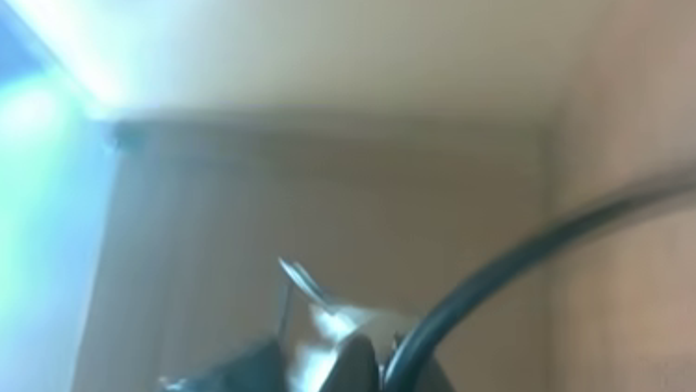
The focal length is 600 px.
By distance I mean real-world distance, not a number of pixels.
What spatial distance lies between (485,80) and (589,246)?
0.287 meters

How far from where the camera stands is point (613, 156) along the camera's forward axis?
60.6 centimetres

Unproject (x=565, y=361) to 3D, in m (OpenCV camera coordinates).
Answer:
(0.285, 0.214, 0.785)

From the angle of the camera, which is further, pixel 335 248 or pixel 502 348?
pixel 335 248

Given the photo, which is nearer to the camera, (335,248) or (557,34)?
(557,34)

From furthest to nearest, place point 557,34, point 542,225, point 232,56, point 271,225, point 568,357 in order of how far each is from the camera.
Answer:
point 271,225
point 542,225
point 232,56
point 568,357
point 557,34

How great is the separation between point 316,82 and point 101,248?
456 millimetres

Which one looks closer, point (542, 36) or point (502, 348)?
point (542, 36)

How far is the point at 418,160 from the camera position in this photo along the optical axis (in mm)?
980

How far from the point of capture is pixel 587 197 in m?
0.694

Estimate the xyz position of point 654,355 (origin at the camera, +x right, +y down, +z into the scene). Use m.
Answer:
(0.261, 0.136, 0.506)

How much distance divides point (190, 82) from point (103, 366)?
17.80 inches

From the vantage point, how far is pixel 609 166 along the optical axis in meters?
0.619

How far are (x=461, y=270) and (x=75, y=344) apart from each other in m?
0.595

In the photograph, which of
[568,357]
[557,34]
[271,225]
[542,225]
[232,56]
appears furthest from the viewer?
[271,225]

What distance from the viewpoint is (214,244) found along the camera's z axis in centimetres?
99.4

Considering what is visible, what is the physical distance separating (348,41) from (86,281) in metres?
0.560

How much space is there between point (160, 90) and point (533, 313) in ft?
2.216

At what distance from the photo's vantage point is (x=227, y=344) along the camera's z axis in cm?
94.2

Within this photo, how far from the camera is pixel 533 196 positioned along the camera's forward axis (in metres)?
0.938

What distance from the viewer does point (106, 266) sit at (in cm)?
101.7

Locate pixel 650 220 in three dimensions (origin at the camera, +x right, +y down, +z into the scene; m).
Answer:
(0.266, 0.021, 0.513)

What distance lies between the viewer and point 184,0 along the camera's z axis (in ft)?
2.379
